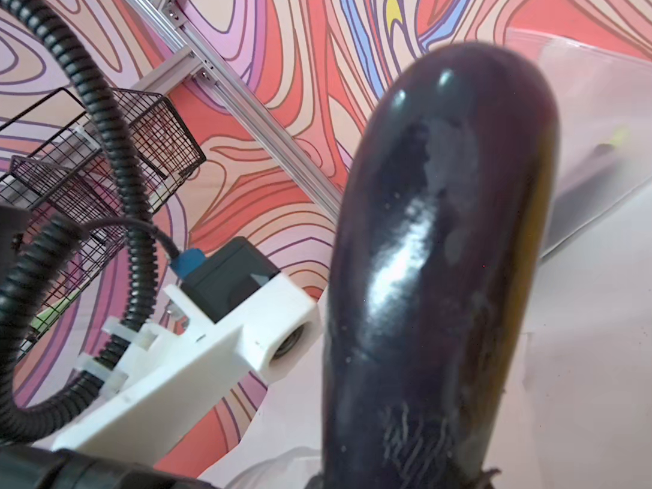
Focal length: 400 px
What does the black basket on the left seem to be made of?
It seems to be made of metal wire.
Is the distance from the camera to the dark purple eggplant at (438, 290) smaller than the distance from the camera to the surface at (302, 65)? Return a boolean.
True
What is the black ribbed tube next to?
It is next to a white bracket that holds a small black device.
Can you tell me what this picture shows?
A glossy dark purple eggplant is held up close to the camera, with a white bracket, a black ribbed tube, a wire basket and a colorful swirly-patterned backdrop around it.
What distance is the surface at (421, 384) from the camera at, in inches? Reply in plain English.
Around 2.6 in.
